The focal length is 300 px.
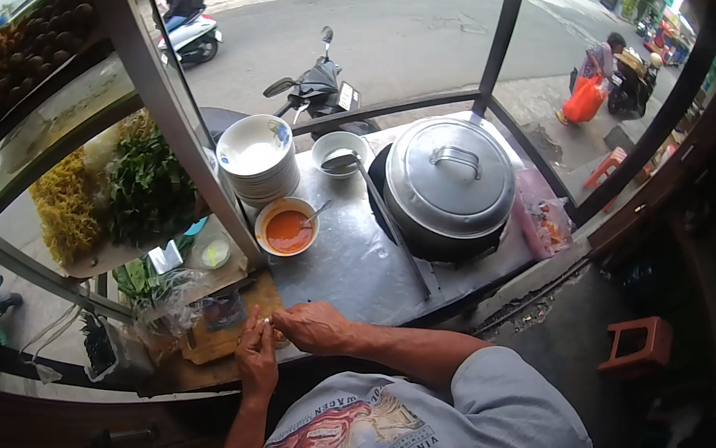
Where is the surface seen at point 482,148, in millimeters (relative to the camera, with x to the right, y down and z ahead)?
(326, -194, 713)

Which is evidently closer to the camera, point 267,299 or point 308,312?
point 308,312

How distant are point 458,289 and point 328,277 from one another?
12.55 inches

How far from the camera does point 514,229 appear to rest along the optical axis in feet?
2.466

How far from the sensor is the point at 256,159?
0.620 metres

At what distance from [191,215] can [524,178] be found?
0.831 m

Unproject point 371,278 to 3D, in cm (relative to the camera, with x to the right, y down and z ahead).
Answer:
(3.3, 12.7, 69.1)

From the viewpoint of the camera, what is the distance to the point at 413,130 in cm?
74.6

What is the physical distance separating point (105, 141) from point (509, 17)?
102.6 centimetres

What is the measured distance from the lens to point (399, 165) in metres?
0.718

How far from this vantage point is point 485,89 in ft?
2.747

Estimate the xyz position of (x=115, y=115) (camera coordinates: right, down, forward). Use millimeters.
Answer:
(-255, -116, 222)

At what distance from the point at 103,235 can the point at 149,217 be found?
13.0cm

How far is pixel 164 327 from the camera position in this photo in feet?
1.860

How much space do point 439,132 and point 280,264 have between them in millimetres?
528

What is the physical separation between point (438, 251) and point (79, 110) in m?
0.764

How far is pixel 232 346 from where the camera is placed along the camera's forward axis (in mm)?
579

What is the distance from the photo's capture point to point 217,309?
60.8 cm

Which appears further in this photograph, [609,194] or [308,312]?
[609,194]

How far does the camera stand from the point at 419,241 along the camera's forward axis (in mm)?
724
